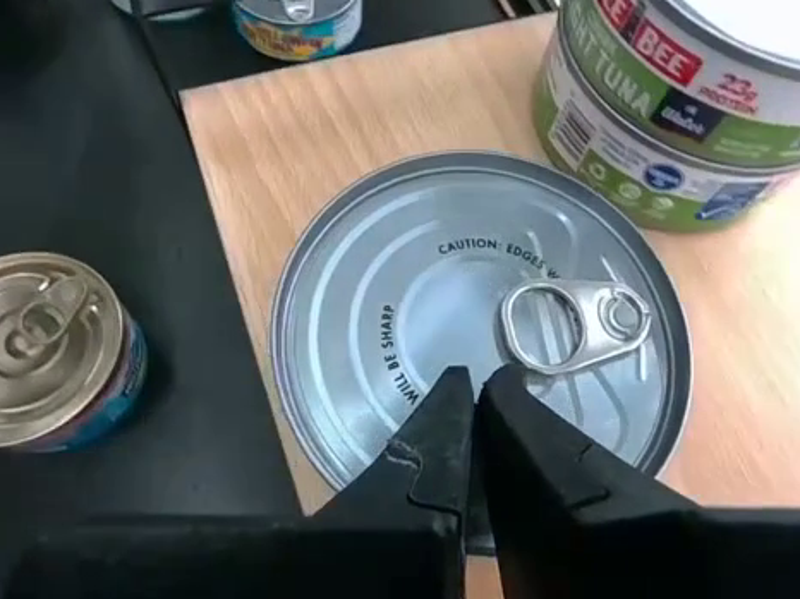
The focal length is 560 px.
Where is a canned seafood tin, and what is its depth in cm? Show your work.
Position in the image: (23, 361)
Endpoints: (23, 254), (23, 448)
Apparent size = 448 - 254 = 194 px
Physical size ~ 8.4 cm
Depth = focal length * physical size / apparent size = 560 * 8.4 / 194 = 24.2 cm
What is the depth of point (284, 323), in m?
0.111
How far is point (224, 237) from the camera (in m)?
0.146
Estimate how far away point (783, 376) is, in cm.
14.8
